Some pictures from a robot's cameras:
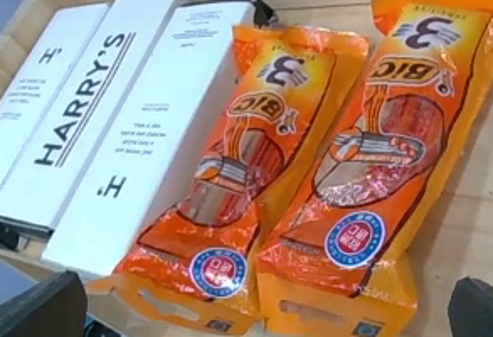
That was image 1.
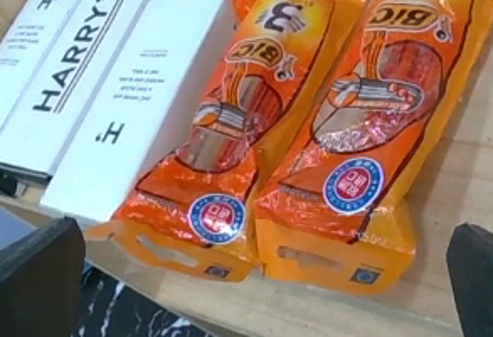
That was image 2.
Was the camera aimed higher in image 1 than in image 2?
Yes.

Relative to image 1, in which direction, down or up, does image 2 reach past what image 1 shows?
Down.

